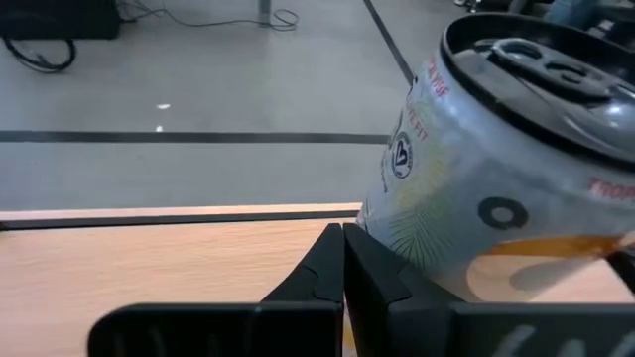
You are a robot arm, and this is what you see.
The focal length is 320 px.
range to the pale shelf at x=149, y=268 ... 18.8 cm
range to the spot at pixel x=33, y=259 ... 18.3 cm
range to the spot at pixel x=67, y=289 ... 17.5 cm
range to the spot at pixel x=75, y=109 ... 153.9 cm
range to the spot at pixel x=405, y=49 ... 244.4 cm
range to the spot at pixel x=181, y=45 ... 202.9 cm
